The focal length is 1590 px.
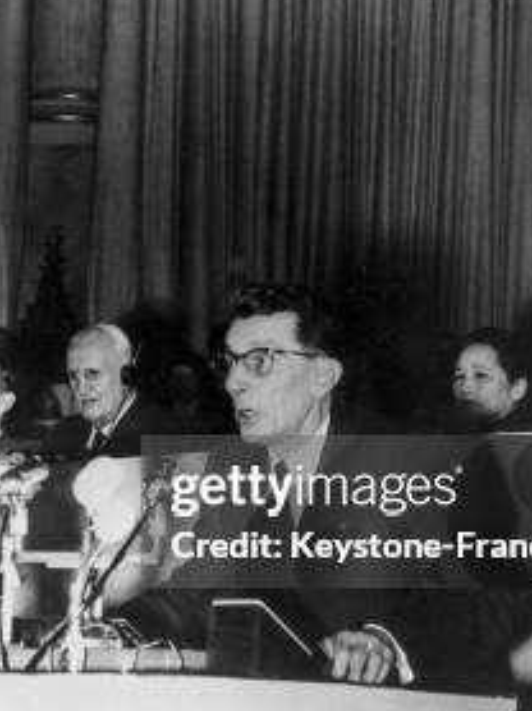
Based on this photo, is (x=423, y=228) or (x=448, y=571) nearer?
(x=448, y=571)

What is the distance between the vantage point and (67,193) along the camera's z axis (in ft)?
16.7

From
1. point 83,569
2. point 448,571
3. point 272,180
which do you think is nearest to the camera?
point 83,569

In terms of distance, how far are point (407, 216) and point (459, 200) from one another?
0.54 feet

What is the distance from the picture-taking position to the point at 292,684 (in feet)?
8.29

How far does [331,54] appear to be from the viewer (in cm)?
488

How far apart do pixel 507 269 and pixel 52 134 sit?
60.2 inches

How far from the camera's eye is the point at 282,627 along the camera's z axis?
2957 millimetres

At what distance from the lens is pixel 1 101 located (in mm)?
4969

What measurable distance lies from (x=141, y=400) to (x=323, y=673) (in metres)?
1.39

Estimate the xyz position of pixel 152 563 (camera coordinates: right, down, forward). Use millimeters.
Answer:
(-248, 452, 3489)

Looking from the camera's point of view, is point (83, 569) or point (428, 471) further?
point (428, 471)

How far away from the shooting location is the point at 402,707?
8.34ft

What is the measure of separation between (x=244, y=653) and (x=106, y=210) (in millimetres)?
2429

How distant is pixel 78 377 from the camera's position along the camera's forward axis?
13.8 ft

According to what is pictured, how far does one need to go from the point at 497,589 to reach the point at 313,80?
6.49 ft

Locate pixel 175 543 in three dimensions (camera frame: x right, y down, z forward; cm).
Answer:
(-20, 41, 355)

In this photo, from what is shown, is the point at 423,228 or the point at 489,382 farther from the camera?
the point at 423,228

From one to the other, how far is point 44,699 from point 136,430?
1.41 metres

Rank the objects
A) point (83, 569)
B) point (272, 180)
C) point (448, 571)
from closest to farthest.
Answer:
point (83, 569), point (448, 571), point (272, 180)

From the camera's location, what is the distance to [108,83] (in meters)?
5.13

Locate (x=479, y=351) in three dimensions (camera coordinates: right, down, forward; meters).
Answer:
(0.55, -0.01, 4.14)

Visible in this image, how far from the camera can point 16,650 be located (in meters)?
3.10
